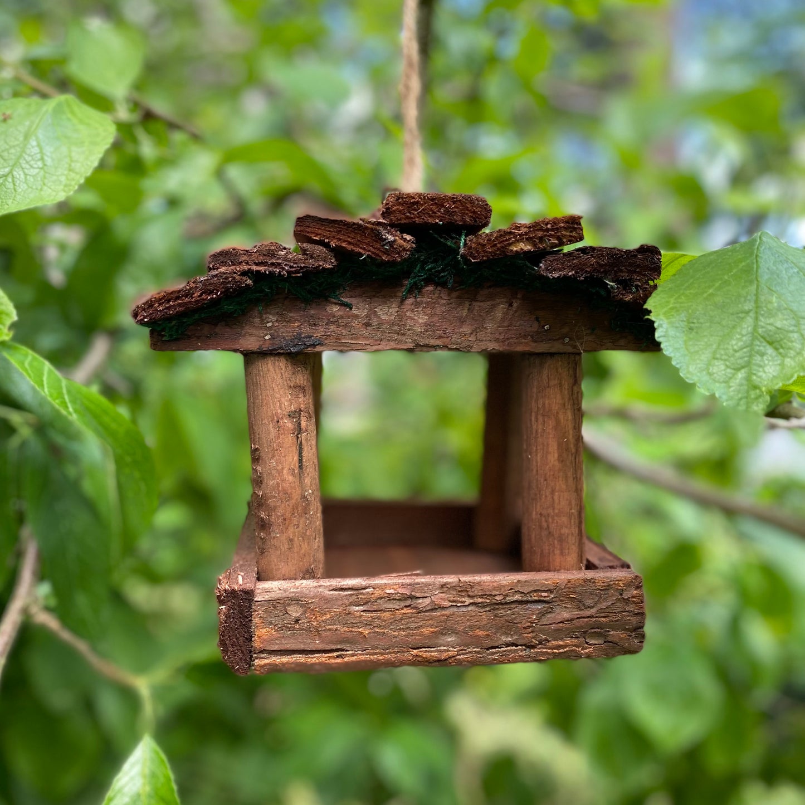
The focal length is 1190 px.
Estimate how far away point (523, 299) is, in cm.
43.7
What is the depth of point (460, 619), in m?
0.432
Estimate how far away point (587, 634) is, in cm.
43.9
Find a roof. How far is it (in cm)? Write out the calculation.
Location: (410, 256)
Edge pixels: (132, 312), (655, 248)
Span in pixels = sqrt((655 - 132)^2 + (312 - 248)^2) = 527 px
True span: about 18.2 cm
Distance from the camera = focal length * true span / span in pixels = 1190 * 18.2 / 527 = 41.1 cm
